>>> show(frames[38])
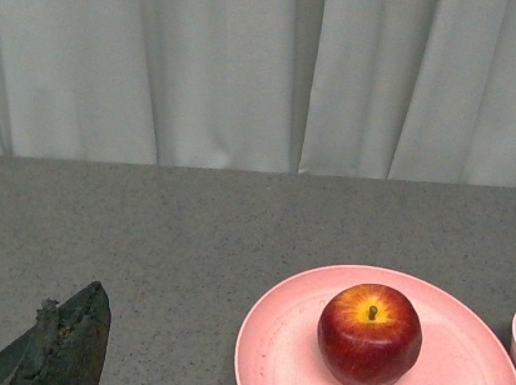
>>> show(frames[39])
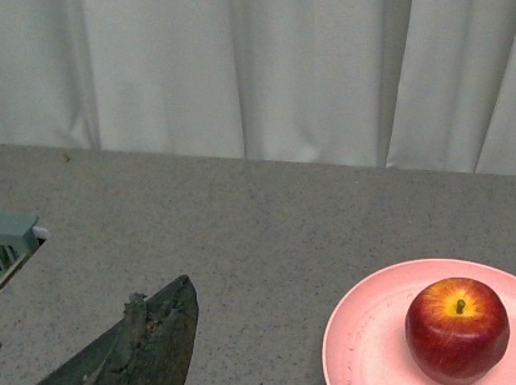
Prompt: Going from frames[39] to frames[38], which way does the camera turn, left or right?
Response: right

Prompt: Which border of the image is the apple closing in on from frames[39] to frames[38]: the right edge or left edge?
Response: left edge

